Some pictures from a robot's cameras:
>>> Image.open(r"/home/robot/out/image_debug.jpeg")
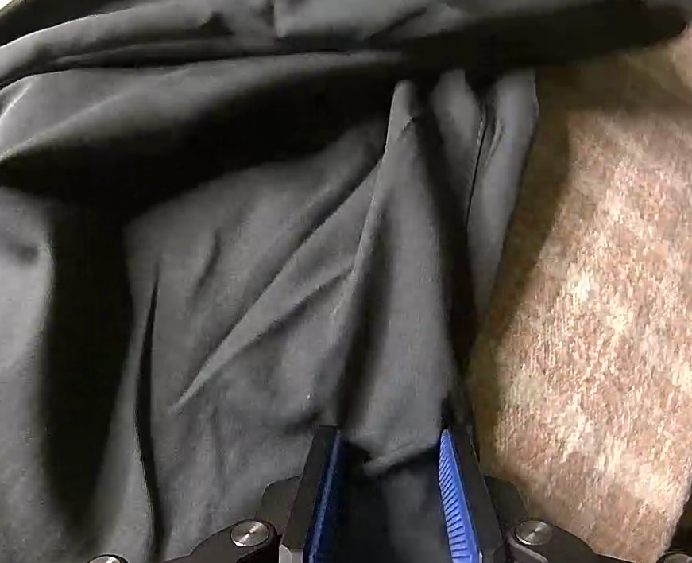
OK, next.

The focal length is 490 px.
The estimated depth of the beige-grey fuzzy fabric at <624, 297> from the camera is 16.2 cm.
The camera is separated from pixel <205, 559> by 6.8 cm.
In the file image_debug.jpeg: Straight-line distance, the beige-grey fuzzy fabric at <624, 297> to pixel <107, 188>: 18.6 cm.
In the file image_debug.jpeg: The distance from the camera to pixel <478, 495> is 8.6 cm.
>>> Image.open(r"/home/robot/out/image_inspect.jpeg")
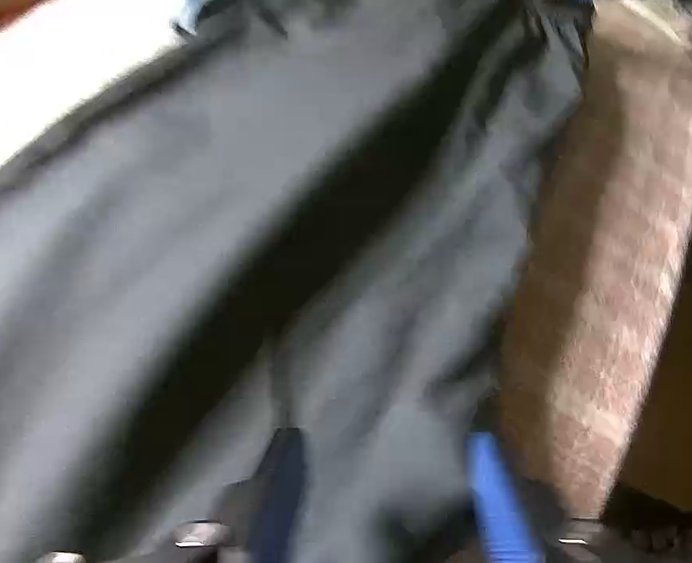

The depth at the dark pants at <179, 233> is 18.2 cm.
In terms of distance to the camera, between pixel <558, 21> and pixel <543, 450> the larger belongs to pixel <558, 21>.
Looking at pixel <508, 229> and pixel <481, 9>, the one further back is pixel <481, 9>.
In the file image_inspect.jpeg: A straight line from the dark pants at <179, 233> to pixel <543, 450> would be 16.8 cm long.
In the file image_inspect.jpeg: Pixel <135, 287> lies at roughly 16.9 cm from the camera.
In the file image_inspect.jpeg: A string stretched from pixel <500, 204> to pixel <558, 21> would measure 19.1 cm.
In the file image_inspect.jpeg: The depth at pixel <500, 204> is 19.9 cm.
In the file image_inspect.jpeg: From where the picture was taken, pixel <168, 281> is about 16.9 cm away.
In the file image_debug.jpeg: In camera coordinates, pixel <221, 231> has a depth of 14.9 cm.
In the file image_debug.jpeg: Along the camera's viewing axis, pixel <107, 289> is 13.8 cm out.
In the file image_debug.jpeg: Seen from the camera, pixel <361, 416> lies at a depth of 12.2 cm.
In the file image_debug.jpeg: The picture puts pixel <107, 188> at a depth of 14.5 cm.
